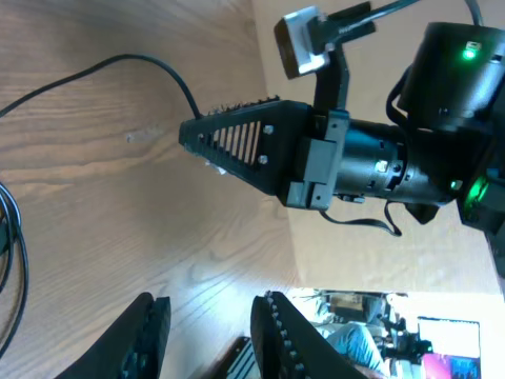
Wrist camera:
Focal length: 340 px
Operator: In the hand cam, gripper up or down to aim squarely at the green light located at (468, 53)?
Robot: Up.
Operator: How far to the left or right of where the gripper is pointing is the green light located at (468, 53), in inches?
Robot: Right 6.1 in.
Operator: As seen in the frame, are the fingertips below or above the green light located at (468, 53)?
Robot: Below.
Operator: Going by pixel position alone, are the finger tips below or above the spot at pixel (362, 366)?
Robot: Above.
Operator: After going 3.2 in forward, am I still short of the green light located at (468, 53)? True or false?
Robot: True.
